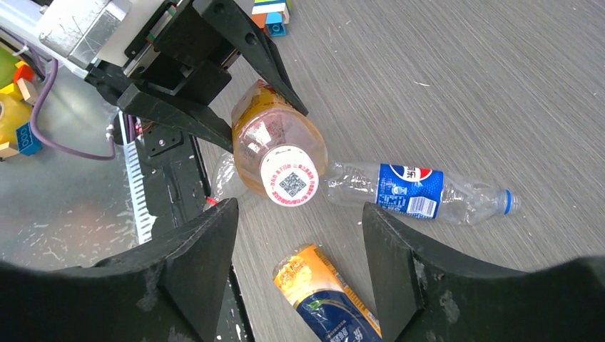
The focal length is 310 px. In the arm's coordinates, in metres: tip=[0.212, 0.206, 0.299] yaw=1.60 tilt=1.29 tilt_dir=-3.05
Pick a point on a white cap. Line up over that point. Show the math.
White cap: at (288, 171)
Spot straight below the gripper: (345, 268)
Offset right in the picture ≈ -0.005 m
Offset up in the picture ≈ 0.021 m
Picture right, in the arm's axes = (cos(yaw), sin(yaw)) = (cos(1.60), sin(1.60)) = (-0.029, 1.000)
Picture up, in the arm's axes = (-sin(yaw), cos(yaw)) = (-1.000, -0.029)
Move = offset right × picture right + offset up × picture up = -0.005 × (-0.029, 1.000) + 0.021 × (-1.000, -0.029) = (-0.021, -0.006) m
Goal = tip + move = (0.212, 0.206) + (-0.021, -0.006) = (0.191, 0.200) m
Distance to move = √((-0.021)² + (-0.006)²) = 0.022 m
Lined up before moving (within 0.02 m)? 0.022 ≥ 0.02, so no
